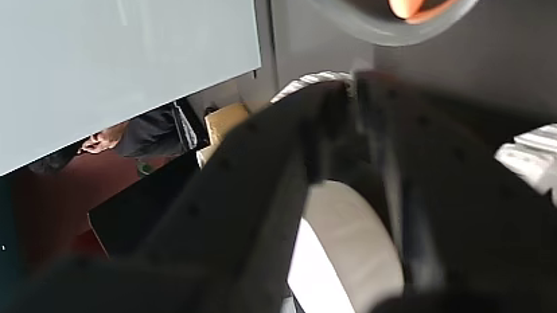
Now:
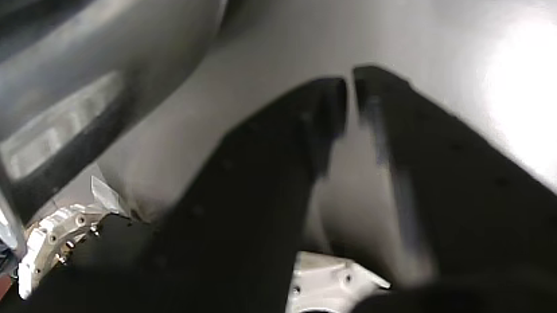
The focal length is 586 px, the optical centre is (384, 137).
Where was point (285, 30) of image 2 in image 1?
out of view
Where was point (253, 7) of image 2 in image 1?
out of view
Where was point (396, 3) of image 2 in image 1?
out of view
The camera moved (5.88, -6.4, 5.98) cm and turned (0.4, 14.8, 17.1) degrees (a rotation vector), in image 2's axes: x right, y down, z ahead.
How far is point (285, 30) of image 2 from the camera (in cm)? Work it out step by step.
Same point in image 1: out of view, so can't triangulate
Estimated depth ≈ 17.5 cm
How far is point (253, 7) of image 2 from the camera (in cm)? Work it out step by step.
Same point in image 1: out of view, so can't triangulate
Estimated depth ≈ 17.8 cm
